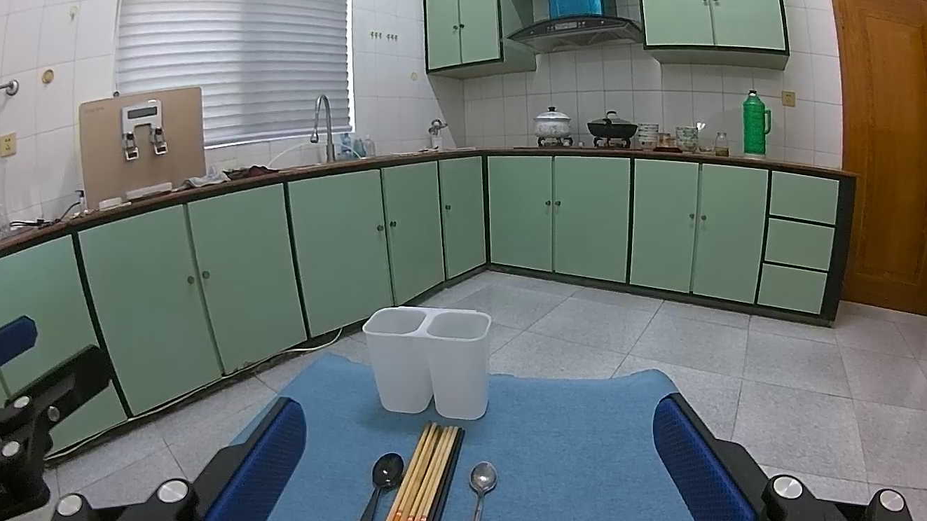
1. the white plastic two-compartment utensil holder broader than 200 mm
A: No B: Yes
A: No
2. What's the distance to the long chopstick at (392, 520) from the camera position?
A: 355 mm B: 245 mm
A: 355 mm
